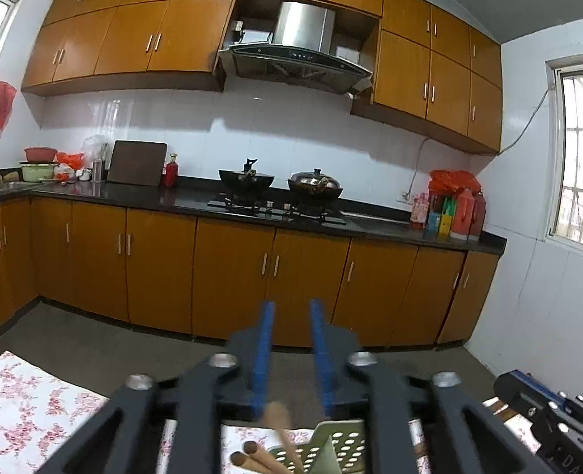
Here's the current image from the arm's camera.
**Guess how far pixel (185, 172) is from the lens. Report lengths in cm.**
The depth is 172.1 cm.

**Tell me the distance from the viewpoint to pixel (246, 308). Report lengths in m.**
1.396 m from the camera.

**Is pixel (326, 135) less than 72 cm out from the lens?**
No.

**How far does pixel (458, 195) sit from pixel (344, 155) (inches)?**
Roughly 34.0 in in a straight line.

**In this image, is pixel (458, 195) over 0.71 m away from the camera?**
Yes.

